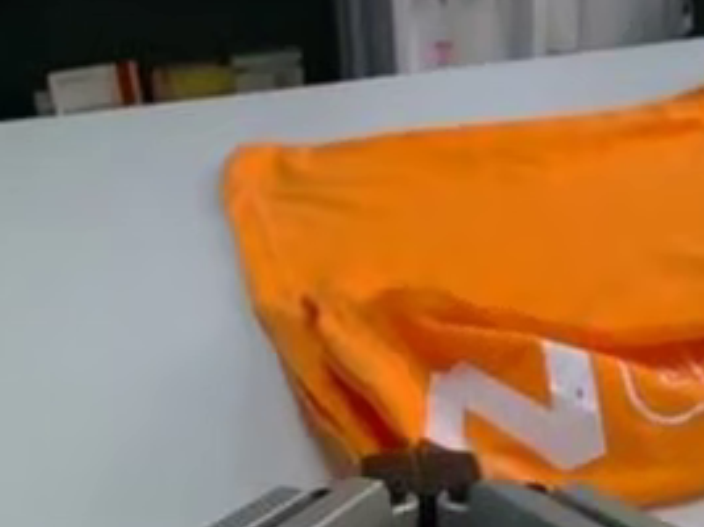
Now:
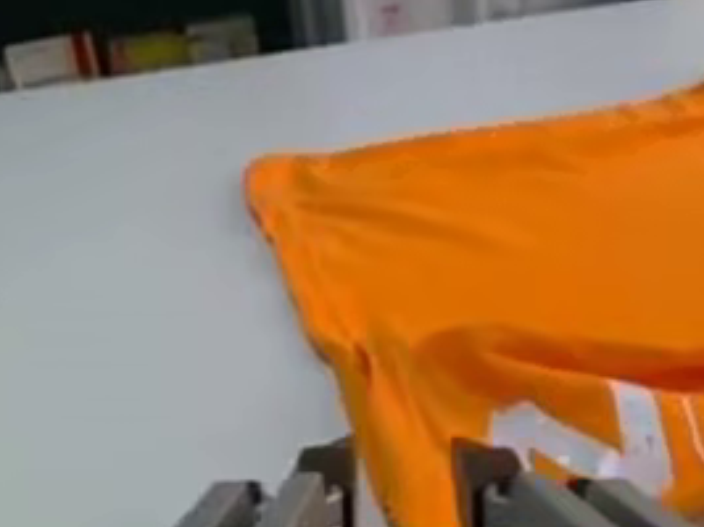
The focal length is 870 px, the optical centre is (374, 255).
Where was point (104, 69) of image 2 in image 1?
[146, 98]
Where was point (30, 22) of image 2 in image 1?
[75, 50]
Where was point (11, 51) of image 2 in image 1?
[55, 78]
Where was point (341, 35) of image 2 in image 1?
[391, 69]
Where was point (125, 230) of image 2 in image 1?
[157, 278]
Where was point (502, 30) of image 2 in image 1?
[583, 63]
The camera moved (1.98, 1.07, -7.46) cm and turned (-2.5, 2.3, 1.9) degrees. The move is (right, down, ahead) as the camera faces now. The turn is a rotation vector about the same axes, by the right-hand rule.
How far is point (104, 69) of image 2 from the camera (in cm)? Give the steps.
In image 1: (146, 98)
Lens distortion: small
Without the rotation = (146, 98) rotated by (2.5, -2.3, -1.9) degrees = (100, 65)
Disparity in x = 100 - 104 = -4 px, too small to triangulate
Estimated depth ≈ 189.5 cm
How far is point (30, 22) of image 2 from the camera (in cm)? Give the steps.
In image 1: (75, 50)
Lens distortion: small
Without the rotation = (75, 50) rotated by (2.5, -2.3, -1.9) degrees = (24, 17)
Disparity in x = 24 - 30 = -6 px, too small to triangulate
Estimated depth ≈ 186.0 cm
